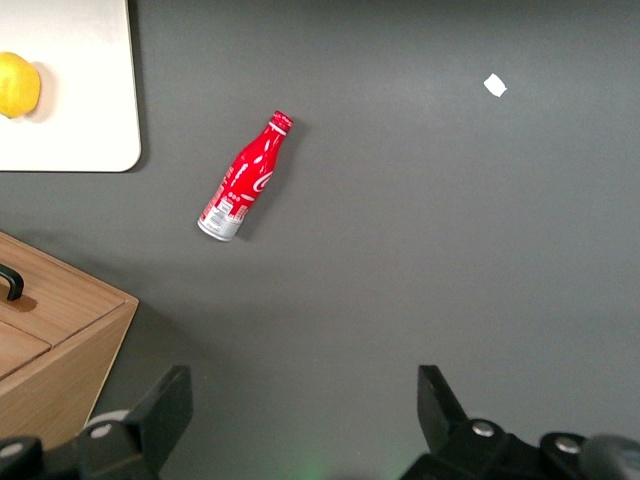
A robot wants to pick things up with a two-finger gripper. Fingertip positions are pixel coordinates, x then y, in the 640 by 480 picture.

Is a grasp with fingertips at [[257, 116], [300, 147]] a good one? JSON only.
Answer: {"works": false, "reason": "off_balance"}

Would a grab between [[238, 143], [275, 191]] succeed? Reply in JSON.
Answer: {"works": true}

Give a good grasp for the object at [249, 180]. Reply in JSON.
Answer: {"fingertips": [[228, 160], [272, 190]]}

